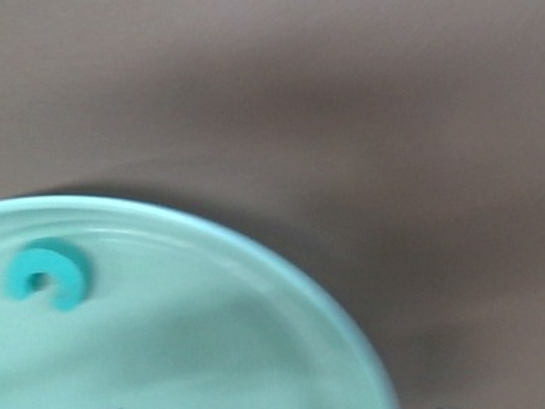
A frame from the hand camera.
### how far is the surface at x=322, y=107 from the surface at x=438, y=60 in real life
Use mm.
Looks like 38 mm.

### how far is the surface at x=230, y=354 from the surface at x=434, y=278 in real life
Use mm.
Looks like 75 mm.

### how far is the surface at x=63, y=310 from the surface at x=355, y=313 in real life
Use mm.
Looks like 97 mm.

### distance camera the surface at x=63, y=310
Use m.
Roughly 0.198 m.

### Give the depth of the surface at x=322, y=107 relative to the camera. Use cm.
Looks like 18.2 cm.

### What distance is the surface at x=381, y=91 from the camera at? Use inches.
7.1 in or so.

